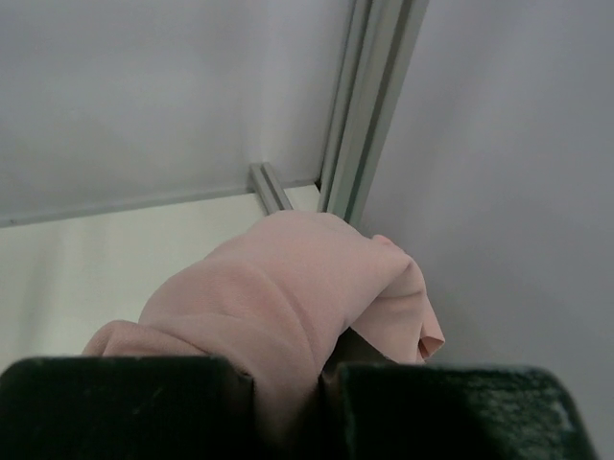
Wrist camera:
deeper of the point at (455, 93) and the point at (152, 167): The point at (152, 167).
deeper of the point at (202, 185) and the point at (484, 63): The point at (202, 185).
deeper of the point at (35, 398) and the point at (406, 174): The point at (406, 174).
the point at (428, 205) camera depth: 47.8 centimeters.
